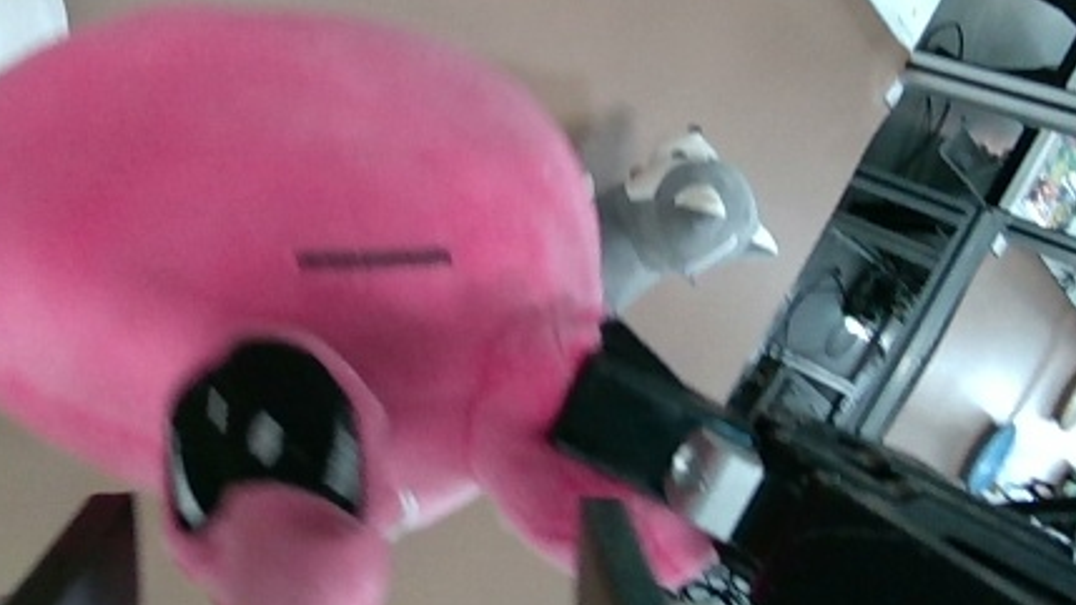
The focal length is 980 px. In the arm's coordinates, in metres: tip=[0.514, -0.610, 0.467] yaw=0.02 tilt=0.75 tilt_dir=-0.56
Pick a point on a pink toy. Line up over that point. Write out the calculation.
Pink toy: pixel (267, 262)
Spot straight below the gripper: (82, 279)
Gap right in the image ~ 0.041 m
Gap up in the image ~ 0.001 m
Image right, in the arm's axes = (cos(yaw), sin(yaw)) = (cos(0.02), sin(0.02)) = (1.000, 0.020)
Image up, in the arm's axes = (-sin(yaw), cos(yaw)) = (-0.020, 1.000)
Move = gap right * image right + gap up * image up = 0.041 * (1.000, 0.020) + 0.001 * (-0.020, 1.000) = (0.041, 0.002) m
Goal = tip + move = (0.514, -0.610) + (0.041, 0.002) = (0.555, -0.608) m
Length of the move = sqrt(0.041**2 + 0.002**2) = 0.041 m
Lined up before the move (within 0.02 m)? 0.041 >= 0.02, so no
